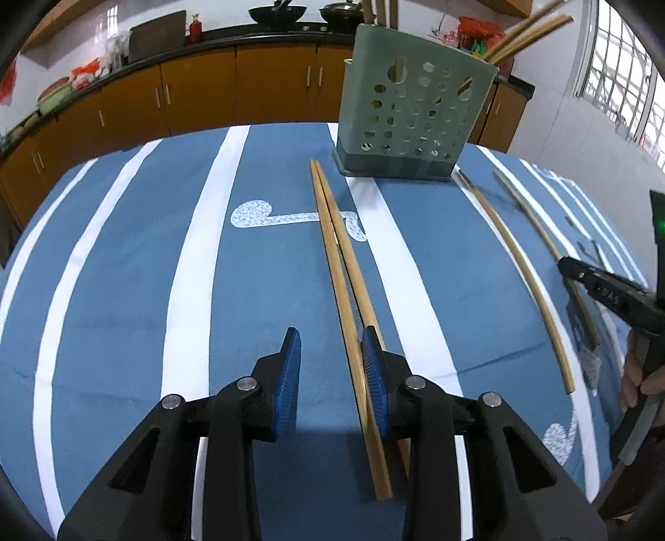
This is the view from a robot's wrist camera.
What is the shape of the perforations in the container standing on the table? Round
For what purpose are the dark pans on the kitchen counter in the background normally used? Cooking food
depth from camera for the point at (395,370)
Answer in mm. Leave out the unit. 87
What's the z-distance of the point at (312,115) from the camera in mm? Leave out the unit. 1181
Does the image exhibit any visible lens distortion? Yes, wide-angle curvature
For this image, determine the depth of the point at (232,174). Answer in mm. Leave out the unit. 219
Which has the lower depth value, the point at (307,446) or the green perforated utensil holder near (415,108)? point at (307,446)
